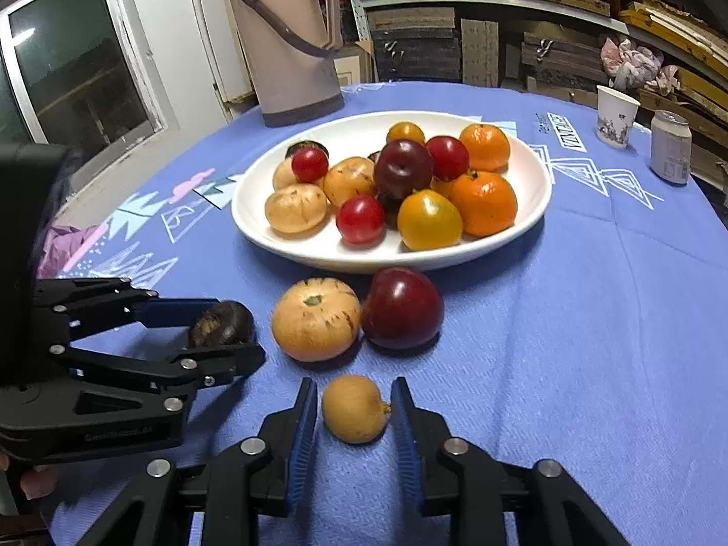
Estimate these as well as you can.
1. How wide should I open the fingers to get around the dark red fruit at pixel [360, 219]? I need it in inches. Leave out the unit.
1.2
2. How far from the camera would you say the white plate is? I need it in inches. Leave out the unit.
12.2
3. In this image, which is closer: the small yellow-brown fruit at pixel [354, 410] or the dark red fruit at pixel [360, 219]?
small yellow-brown fruit
